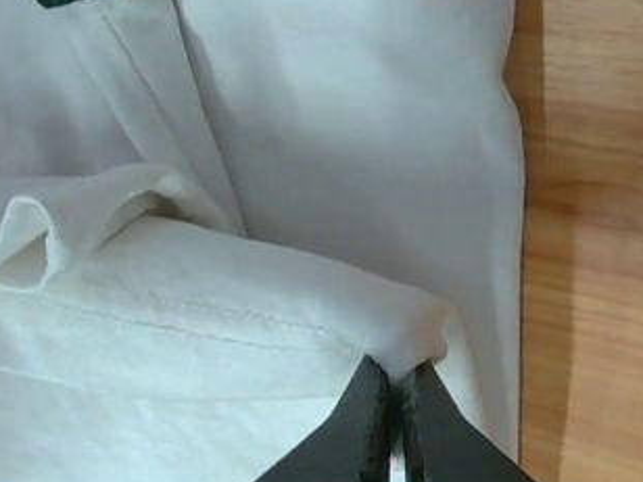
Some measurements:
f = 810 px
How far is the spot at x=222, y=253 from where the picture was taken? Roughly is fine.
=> Approx. 16 centimetres.
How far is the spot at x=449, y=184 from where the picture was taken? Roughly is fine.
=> Approx. 17 centimetres.
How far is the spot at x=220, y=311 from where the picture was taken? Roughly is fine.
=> Approx. 16 centimetres.
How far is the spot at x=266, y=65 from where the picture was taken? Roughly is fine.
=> Approx. 18 centimetres.
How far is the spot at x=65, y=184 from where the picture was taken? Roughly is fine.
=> Approx. 17 centimetres.
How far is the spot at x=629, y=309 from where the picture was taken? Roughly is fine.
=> Approx. 17 centimetres.
